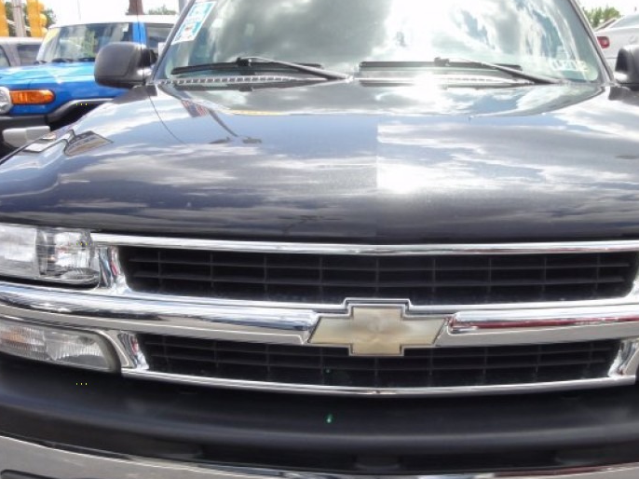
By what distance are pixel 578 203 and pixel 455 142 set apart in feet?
1.23

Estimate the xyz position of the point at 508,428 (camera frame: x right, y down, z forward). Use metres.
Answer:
(0.41, 0.41, 1.61)

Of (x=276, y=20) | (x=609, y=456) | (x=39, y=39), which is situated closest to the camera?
(x=609, y=456)

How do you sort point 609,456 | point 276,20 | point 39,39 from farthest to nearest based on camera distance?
point 39,39, point 276,20, point 609,456

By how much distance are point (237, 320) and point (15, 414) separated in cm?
58

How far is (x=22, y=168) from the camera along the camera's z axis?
204 centimetres

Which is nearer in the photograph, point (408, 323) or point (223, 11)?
point (408, 323)

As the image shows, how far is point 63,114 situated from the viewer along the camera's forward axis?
8188 millimetres

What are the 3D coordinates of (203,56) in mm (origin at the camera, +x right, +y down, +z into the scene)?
(-460, -729, 3123)

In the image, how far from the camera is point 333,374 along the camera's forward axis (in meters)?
1.72

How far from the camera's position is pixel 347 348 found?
1662 millimetres

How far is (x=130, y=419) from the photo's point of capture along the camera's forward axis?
170cm

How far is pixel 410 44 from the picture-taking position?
2883 mm

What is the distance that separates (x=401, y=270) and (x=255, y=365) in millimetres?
405

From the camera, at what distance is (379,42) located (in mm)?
2902

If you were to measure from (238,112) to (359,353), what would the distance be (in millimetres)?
933

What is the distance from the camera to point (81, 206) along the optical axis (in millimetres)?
1791

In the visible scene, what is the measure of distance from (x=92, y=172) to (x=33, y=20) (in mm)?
28579

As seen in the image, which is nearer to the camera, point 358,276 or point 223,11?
point 358,276

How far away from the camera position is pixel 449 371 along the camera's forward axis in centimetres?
171

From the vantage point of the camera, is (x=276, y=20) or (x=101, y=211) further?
(x=276, y=20)

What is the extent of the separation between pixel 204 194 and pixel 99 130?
696mm

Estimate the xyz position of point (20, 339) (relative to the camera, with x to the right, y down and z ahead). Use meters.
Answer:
(-0.73, 0.24, 1.89)
